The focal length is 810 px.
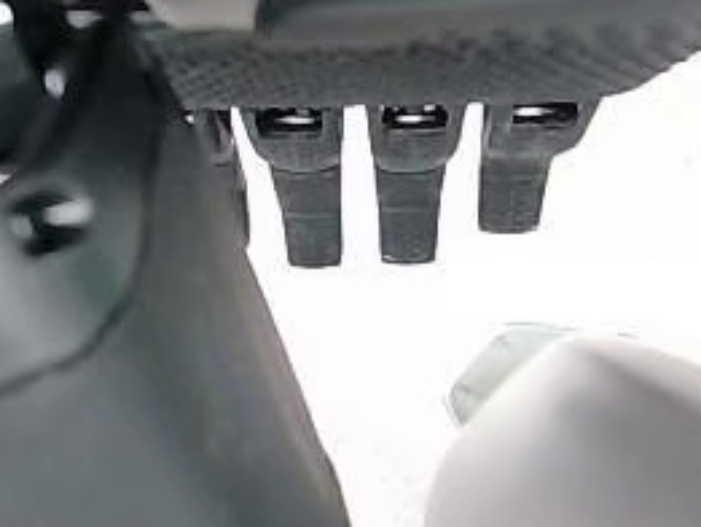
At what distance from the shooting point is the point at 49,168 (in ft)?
0.17

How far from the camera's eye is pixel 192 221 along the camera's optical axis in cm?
6.2

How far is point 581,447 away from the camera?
0.324ft

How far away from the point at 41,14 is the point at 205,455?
35mm

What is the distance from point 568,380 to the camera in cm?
11.1

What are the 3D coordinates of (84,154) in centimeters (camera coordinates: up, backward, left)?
(0.7, -5.4, 1.8)

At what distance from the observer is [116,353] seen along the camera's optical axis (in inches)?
2.11

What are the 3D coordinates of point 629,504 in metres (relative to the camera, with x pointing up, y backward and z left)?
(-0.027, -0.090, -0.031)

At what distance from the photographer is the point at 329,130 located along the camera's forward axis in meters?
0.13

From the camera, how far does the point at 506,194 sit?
0.15 m

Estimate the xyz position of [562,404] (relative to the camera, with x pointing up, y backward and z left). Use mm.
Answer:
(-19, -106, -28)

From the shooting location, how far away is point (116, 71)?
6.3 centimetres

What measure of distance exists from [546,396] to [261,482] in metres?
0.06

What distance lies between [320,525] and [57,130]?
0.132 feet

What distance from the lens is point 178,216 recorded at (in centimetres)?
6.0

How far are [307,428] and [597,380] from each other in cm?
5.2

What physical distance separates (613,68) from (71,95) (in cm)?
6.0
